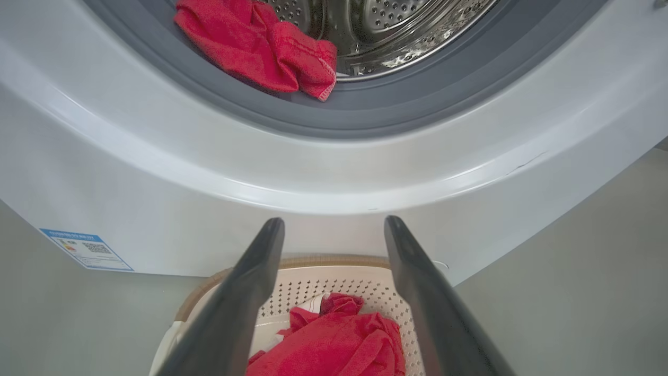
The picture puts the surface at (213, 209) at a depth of 255 millimetres.
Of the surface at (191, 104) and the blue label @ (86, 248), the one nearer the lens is the surface at (191, 104).
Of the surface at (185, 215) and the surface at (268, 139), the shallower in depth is the surface at (268, 139).
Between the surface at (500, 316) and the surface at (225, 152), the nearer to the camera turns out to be the surface at (225, 152).
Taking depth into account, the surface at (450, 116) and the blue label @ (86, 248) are 446 millimetres apart.
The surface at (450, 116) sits 198 millimetres from the camera.
